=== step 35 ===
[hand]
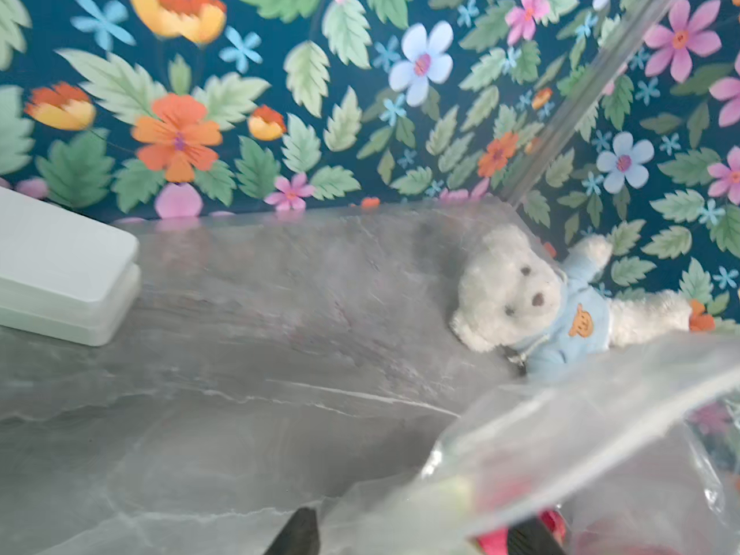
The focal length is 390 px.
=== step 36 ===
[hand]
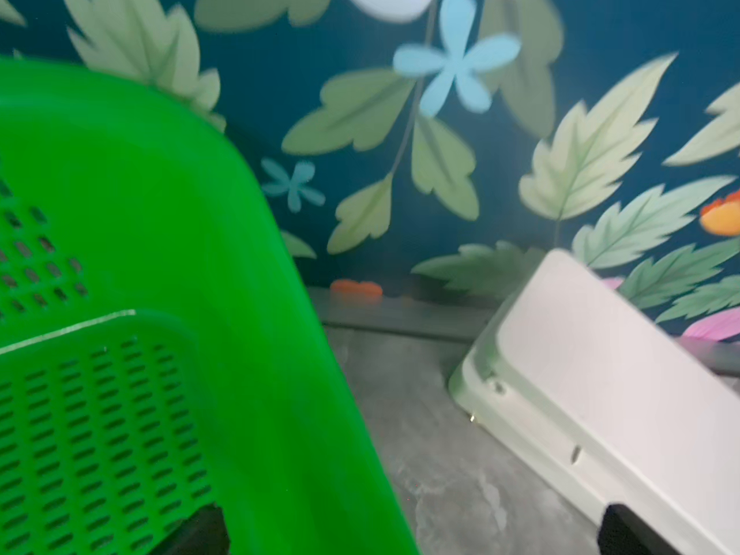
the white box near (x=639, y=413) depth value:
14.6 cm.
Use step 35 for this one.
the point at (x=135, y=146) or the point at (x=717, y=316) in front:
The point at (x=135, y=146).
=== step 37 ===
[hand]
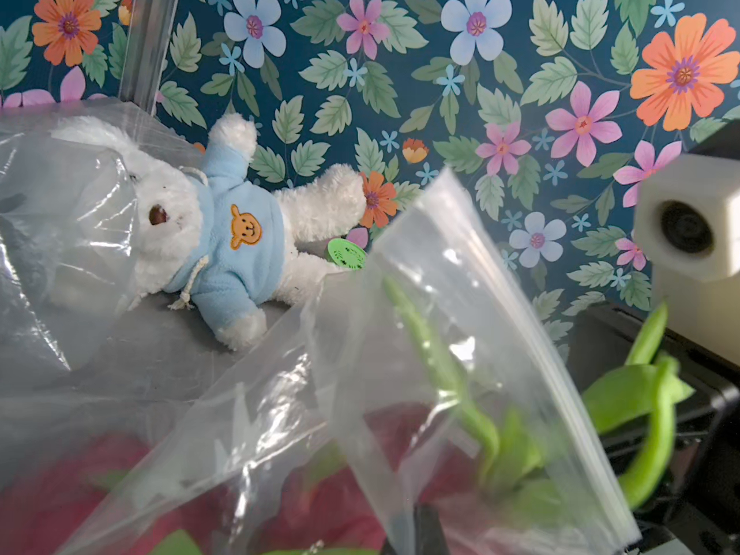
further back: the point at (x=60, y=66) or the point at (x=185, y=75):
The point at (x=185, y=75).
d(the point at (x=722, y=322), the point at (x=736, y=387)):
2.5 cm.
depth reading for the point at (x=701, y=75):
46.0 cm.
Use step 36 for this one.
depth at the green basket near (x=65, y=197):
15.3 cm.
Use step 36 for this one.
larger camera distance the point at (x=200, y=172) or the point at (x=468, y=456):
The point at (x=468, y=456).
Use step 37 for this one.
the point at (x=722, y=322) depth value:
13.0 cm.
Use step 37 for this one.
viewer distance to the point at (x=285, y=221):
44.8 cm.
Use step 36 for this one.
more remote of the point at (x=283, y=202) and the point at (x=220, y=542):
The point at (x=283, y=202).
